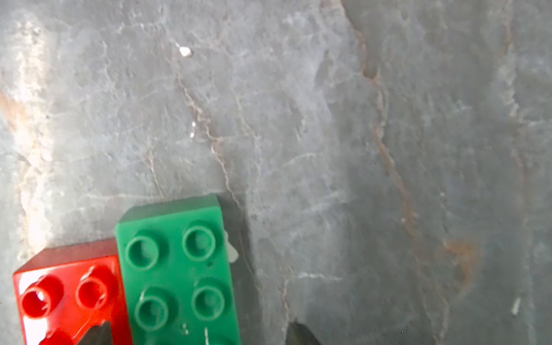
Tell me: the surface at (355, 82) or the surface at (157, 236), which is nearer the camera? Reply in plain English.
Answer:
Closer: the surface at (157, 236)
quick check: the surface at (149, 175) or the surface at (478, 15) closer to cam? Reply in plain English.
Answer:
I'd say the surface at (149, 175).
Give the 3D distance separating the surface at (157, 236) and the surface at (478, 15). (Unit: inches) Reply in plain English.
Answer:
About 5.0 inches, straight-line.
